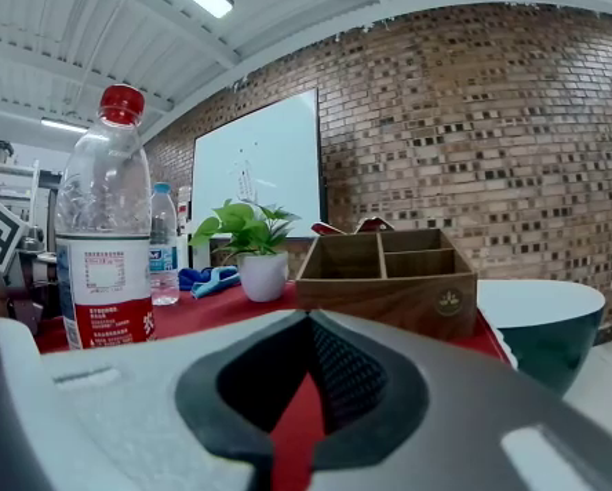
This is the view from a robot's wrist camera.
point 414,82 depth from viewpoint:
1014 millimeters
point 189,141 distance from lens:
2133 millimeters
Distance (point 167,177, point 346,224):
2477 millimeters
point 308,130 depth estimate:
1077 millimeters
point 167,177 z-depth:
2380 millimeters
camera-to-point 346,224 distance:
1326 millimeters
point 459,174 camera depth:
984 millimeters
